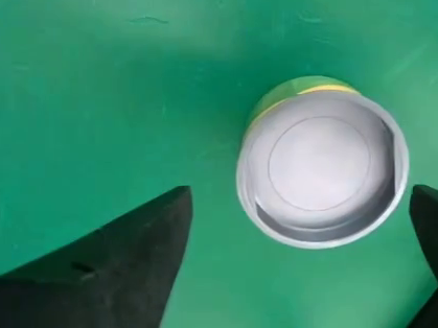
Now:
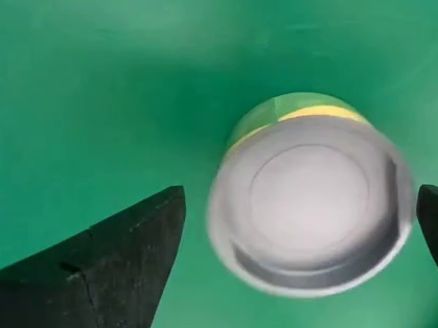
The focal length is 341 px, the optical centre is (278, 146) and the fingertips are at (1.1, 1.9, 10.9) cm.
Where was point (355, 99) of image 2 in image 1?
[359, 83]
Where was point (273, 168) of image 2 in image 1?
[289, 138]
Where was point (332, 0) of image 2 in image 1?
out of view
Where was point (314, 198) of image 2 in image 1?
[324, 164]
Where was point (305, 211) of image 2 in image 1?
[316, 175]
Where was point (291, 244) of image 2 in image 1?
[303, 205]
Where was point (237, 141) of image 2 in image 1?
[259, 114]
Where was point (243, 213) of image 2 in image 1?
[264, 178]
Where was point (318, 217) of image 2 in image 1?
[326, 181]
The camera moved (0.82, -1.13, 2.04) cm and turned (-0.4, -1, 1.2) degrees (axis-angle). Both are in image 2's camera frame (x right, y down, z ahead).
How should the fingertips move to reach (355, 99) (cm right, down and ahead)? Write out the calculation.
Same point in image 1: (359, 83)
Lens distortion: small
With the camera's turn undone = (359, 83) rotated by (0.4, 1, -1.2) degrees = (364, 79)
Parallax in y = 79 - 99 = -20 px
Pixels from centre = 79 - 146 = -67 px
Depth = (focal length · move down - pixels from centre · move ahead) / parallax = (341 · (-1.13) - (-67) · 2.04) / (-20) = (-385.33 - (-136.68)) / (-20) = -248.65 / (-20) = 12.4 cm
Right of the camera = (x - centre x) · depth / focal length = (355 - 278) · 12.4 / 341 = 2.8 cm
Down from the camera = (y - centre y) · depth / focal length = (99 - 146) · 12.4 / 341 = -1.7 cm
Offset = (right, down, depth) - fingertips = (2.8, -1.7, 12.4) - (1.1, 1.9, 10.9) = (1.7, -3.6, 1.5) cm
Between the fingers? no
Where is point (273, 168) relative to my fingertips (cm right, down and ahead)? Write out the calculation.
Same point in image 1: (289, 138)
Lens distortion: small
With the camera's turn undone = (289, 138) rotated by (0.4, 1, -1.2) degrees = (295, 135)
Parallax in y = 135 - 168 = -33 px
Pixels from centre = 135 - 146 = -11 px
Depth = (focal length · move down - pixels from centre · move ahead) / parallax = (341 · (-1.13) - (-11) · 2.04) / (-33) = (-385.33 - (-22.44)) / (-33) = -362.89 / (-33) = 11.0 cm
Right of the camera = (x - centre x) · depth / focal length = (273 - 278) · 11.0 / 341 = -0.2 cm
Down from the camera = (y - centre y) · depth / focal length = (168 - 146) · 11.0 / 341 = 0.7 cm
Offset = (right, down, depth) - fingertips = (-0.2, 0.7, 11.0) - (1.1, 1.9, 10.9) = (-1.3, -1.2, 0.1) cm
Between the fingers? maybe
